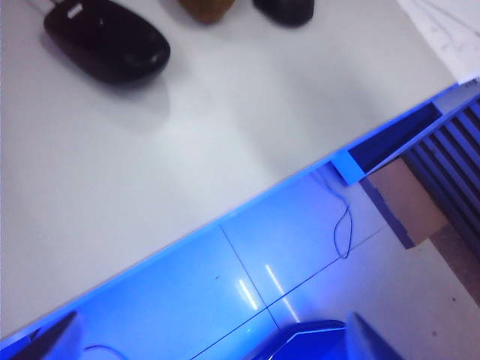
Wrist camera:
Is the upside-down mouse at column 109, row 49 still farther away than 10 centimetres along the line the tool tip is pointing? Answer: Yes
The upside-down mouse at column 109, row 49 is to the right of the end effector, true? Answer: No
